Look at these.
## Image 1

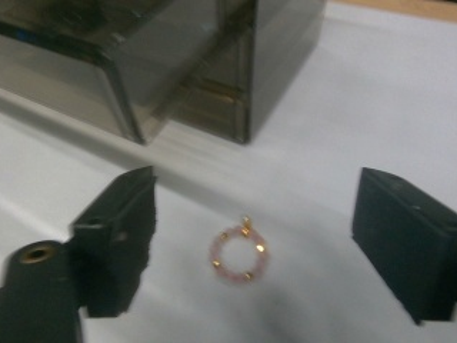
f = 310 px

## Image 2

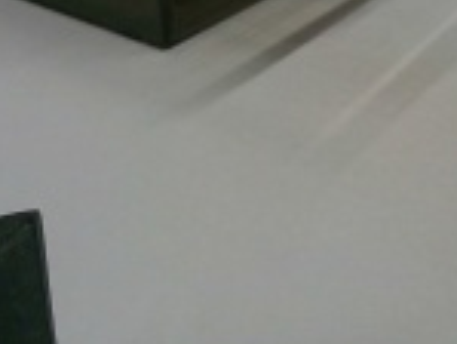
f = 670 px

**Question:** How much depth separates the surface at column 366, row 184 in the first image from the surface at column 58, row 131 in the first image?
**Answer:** From the camera, the surface at column 58, row 131 in the first image is more distant than the surface at column 366, row 184 in the first image by 108 mm.

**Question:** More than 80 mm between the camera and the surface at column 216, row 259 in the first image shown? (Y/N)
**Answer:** Y

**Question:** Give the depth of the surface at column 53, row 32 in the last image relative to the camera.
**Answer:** From where the picture was taken, the surface at column 53, row 32 in the last image is about 342 mm away.

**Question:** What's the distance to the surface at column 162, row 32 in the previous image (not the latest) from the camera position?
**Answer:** The surface at column 162, row 32 in the previous image (not the latest) is at a depth of 89 mm.

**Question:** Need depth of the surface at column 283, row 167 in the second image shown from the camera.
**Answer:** The distance from the camera to the surface at column 283, row 167 in the second image shown is 249 mm.

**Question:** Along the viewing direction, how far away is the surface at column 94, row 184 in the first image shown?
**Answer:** The camera sees the surface at column 94, row 184 in the first image shown at a depth of 170 mm.

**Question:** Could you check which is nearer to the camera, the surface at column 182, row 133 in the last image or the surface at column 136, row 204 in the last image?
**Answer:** Comparing the surface at column 182, row 133 in the last image and the surface at column 136, row 204 in the last image, the smaller distance from the camera belongs to the surface at column 136, row 204 in the last image.

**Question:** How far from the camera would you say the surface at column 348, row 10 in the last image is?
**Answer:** By my estimate, the surface at column 348, row 10 in the last image is 369 mm from the camera.

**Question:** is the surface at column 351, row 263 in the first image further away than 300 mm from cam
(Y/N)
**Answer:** N

